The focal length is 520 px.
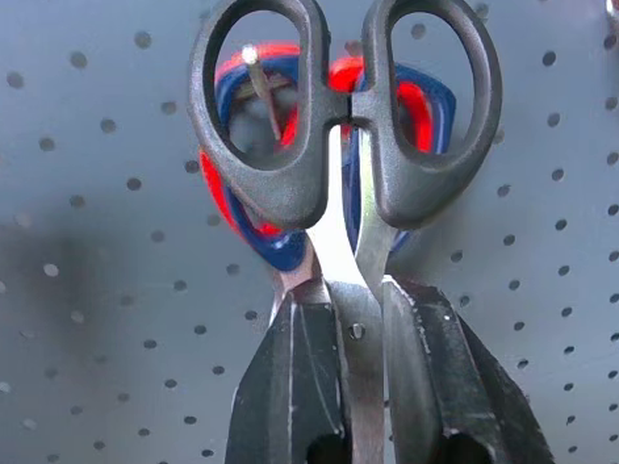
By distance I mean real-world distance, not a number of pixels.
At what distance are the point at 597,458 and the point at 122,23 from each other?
0.34 m

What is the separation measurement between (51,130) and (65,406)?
0.14 metres

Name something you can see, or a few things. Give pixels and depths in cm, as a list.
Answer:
- black-handled scissors [348,107]: 9.6 cm

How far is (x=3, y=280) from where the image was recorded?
22.0cm

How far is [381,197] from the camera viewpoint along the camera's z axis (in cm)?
9.2

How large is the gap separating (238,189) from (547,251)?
0.20 metres

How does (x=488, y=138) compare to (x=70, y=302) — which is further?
(x=70, y=302)

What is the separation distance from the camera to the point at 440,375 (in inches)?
2.75

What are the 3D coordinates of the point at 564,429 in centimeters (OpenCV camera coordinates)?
(14.8, 11.4, 29.2)

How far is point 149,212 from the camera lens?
21.4 cm

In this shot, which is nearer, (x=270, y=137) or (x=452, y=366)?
(x=452, y=366)

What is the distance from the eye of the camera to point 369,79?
0.10 meters

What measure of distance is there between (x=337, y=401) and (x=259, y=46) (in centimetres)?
15.6

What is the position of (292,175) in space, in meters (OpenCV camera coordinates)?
(-0.003, -0.010, 0.091)

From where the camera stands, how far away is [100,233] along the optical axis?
216 millimetres

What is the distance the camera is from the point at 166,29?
0.19 metres

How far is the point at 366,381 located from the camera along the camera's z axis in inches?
3.82

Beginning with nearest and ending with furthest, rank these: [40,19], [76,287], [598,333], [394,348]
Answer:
1. [394,348]
2. [40,19]
3. [76,287]
4. [598,333]
